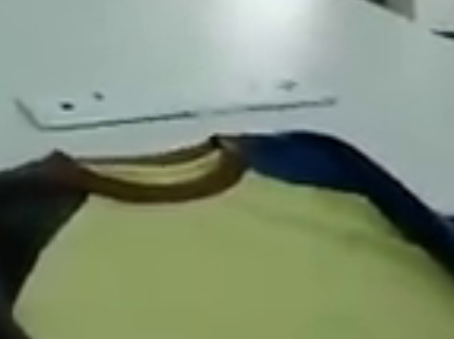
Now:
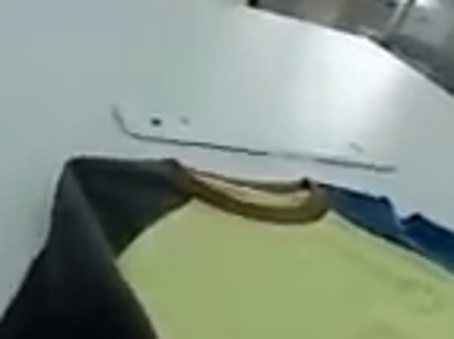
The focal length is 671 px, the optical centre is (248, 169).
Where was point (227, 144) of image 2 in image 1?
[144, 114]
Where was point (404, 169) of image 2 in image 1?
[344, 98]
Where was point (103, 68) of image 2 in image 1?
out of view
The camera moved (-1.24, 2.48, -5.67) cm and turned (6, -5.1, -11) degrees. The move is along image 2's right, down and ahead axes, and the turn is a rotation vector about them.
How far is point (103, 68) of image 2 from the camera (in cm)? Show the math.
Match in image 1: out of view, so can't triangulate
Depth by eye ≈ 63.2 cm
